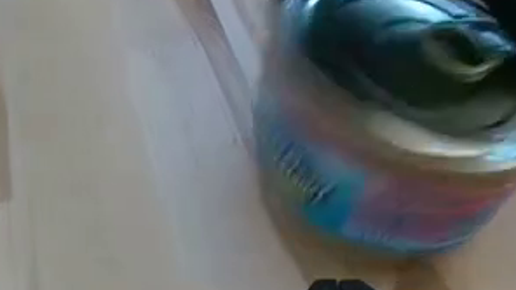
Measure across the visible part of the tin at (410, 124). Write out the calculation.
Physical size ≈ 7.9 cm
Endpoints: (271, 9), (502, 201)
Size in pixels = √((502 - 271)² + (201 - 9)²) = 300 px
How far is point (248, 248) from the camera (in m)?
0.18
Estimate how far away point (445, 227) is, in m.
0.15
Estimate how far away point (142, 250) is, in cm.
18.5
